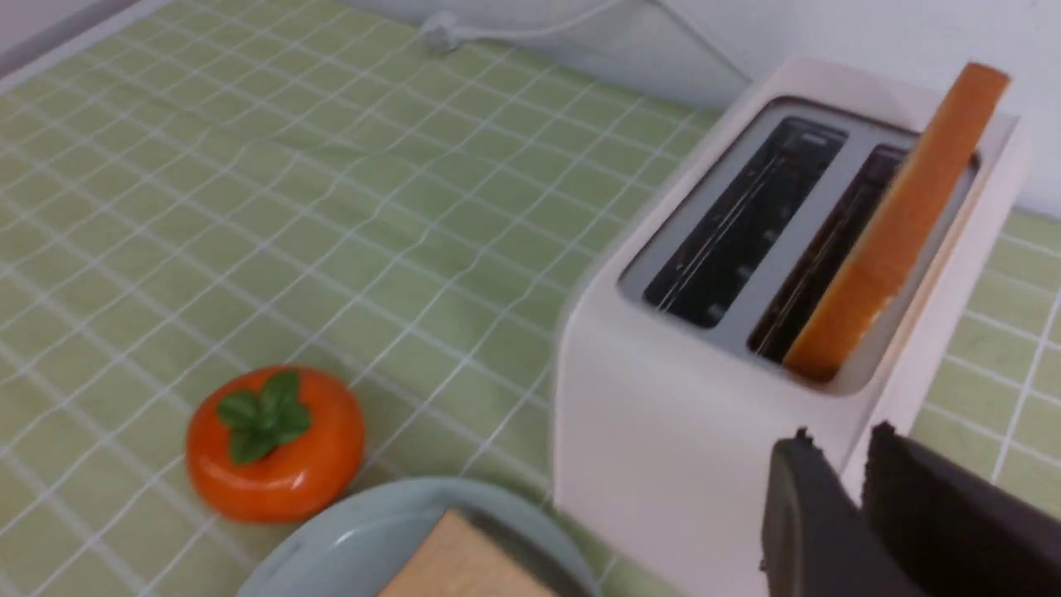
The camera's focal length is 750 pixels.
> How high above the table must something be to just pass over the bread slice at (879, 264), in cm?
20.6 centimetres.
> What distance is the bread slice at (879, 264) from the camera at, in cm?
22.3 centimetres.
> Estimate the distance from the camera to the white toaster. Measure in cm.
25.4 centimetres.
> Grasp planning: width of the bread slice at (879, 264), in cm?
1.7 centimetres.
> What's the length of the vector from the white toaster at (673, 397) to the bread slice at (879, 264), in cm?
7.7 centimetres.
